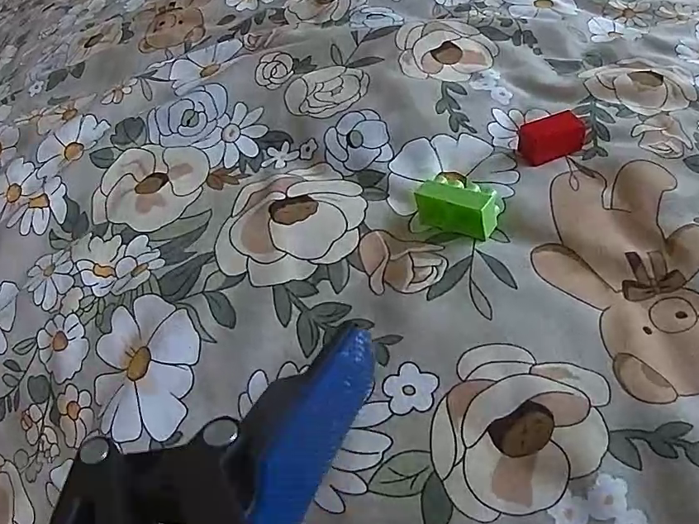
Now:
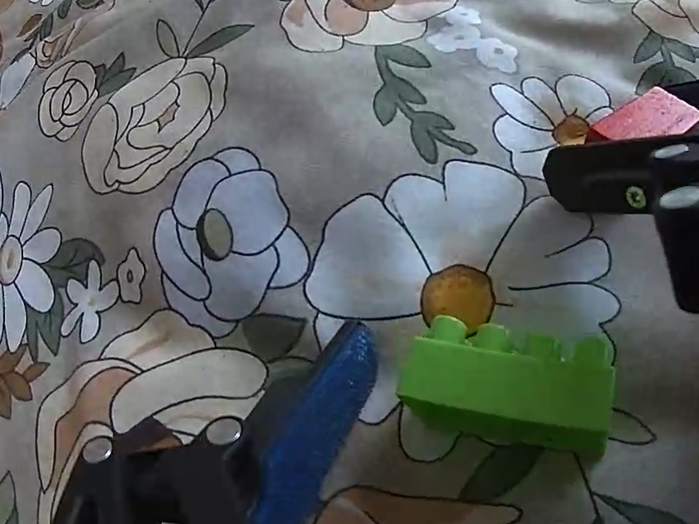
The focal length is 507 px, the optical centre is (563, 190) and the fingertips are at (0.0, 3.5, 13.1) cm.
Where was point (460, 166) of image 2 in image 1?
[467, 136]
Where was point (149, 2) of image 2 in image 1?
[323, 32]
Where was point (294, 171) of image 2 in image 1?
[395, 123]
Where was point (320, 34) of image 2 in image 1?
[417, 70]
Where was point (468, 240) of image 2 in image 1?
[461, 163]
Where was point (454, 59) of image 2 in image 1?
[478, 93]
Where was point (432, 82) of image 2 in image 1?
[465, 101]
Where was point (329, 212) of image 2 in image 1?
[406, 140]
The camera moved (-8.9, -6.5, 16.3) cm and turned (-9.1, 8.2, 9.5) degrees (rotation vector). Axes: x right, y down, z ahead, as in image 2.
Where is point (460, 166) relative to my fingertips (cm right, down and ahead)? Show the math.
Match in image 1: (467, 136)
Lens distortion: small
Corrected for the turn = (467, 136) rotated by (9.1, -8.2, -9.5) degrees = (370, 73)
Shift in y = 73 − 166 = -93 px
Pixels from centre = 73 − 190 = -117 px
Depth = (focal length × move down − pixels from centre × move ahead) ÷ shift = (507 × (-6.5) − (-117) × 16.3) ÷ (-93) = (-3295.5 − (-1907.1)) ÷ (-93) = -1388.4 ÷ (-93) = 14.9 cm
Right of the camera = (x − centre x) × depth ÷ focal length = (460 − 563) × 14.9 ÷ 507 = -3.0 cm
Down from the camera = (y − centre y) × depth ÷ focal length = (166 − 190) × 14.9 ÷ 507 = -0.7 cm
From the fingertips = (right, down, depth) − fingertips = (-3.0, -0.7, 14.9) − (0.0, 3.5, 13.1) = (-3.0, -4.2, 1.8) cm
Would the fingertips close on that exact spot? no
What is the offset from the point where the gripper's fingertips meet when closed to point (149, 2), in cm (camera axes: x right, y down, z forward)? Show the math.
Match in image 1: (323, 32)
Lens distortion: too large to triangulate
Depth ≈ 16.6 cm
Right of the camera ≈ -19.4 cm
Down from the camera ≈ -8.9 cm
From the fingertips = (right, down, depth) − fingertips = (-19.4, -8.9, 16.6) − (0.0, 3.5, 13.1) = (-19.4, -12.4, 3.5) cm
Would the fingertips close on that exact spot? no
